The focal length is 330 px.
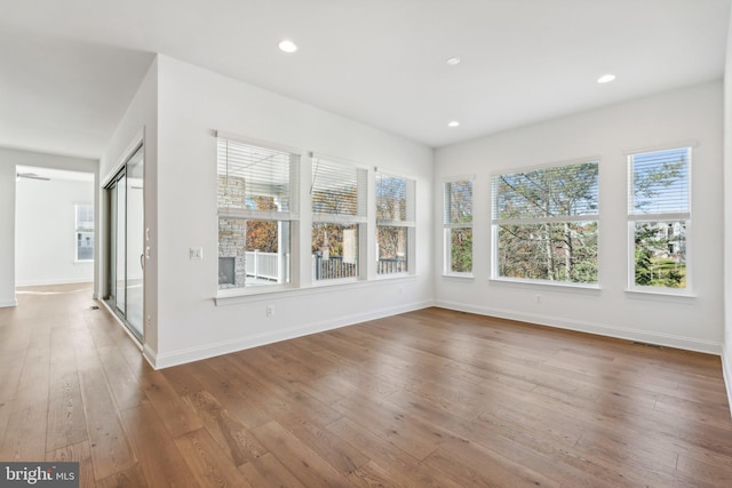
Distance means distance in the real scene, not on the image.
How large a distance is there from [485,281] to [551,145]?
2.30m

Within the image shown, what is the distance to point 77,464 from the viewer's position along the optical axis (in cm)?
179

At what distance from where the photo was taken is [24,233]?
28.3 feet

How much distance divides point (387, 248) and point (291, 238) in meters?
1.88

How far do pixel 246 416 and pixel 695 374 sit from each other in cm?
399

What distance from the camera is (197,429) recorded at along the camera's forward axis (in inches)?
84.2

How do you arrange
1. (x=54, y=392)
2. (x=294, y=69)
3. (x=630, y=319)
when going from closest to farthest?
1. (x=54, y=392)
2. (x=294, y=69)
3. (x=630, y=319)

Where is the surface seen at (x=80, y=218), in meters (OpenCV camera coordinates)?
(-8.16, -0.72, 9.48)

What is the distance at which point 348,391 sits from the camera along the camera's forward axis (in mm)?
2705

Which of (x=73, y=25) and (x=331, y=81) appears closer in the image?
(x=73, y=25)

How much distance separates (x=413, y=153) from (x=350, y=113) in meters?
1.66

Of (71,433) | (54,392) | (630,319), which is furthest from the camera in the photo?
(630,319)

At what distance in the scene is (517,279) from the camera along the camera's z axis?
17.2 ft

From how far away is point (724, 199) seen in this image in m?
3.38

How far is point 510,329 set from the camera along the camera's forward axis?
4.66 meters

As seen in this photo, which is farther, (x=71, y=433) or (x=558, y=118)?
(x=558, y=118)

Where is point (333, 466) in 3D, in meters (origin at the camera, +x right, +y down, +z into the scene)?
(-0.18, 1.20, 1.79)

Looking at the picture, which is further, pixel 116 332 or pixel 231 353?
pixel 116 332

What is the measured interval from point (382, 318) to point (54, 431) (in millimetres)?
3880

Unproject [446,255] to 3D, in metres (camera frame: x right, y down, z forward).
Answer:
(1.50, 0.21, 6.18)

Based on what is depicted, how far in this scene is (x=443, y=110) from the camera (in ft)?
14.8

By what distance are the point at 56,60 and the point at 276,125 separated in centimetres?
213

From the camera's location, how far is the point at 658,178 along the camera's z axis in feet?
13.3
